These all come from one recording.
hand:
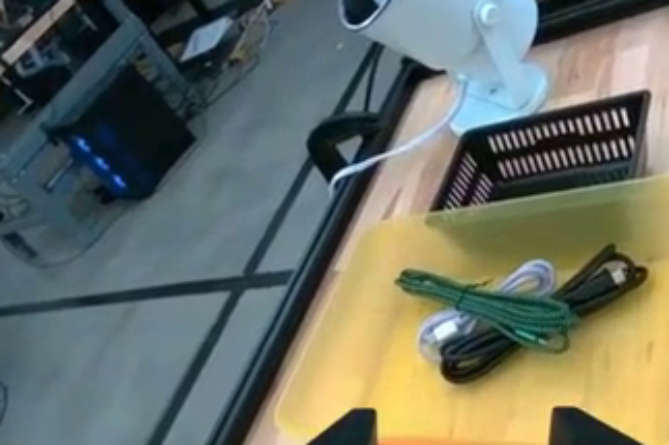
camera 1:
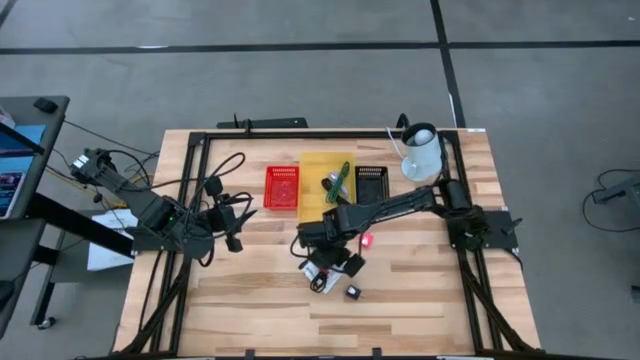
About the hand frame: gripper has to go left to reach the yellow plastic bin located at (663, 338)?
No.

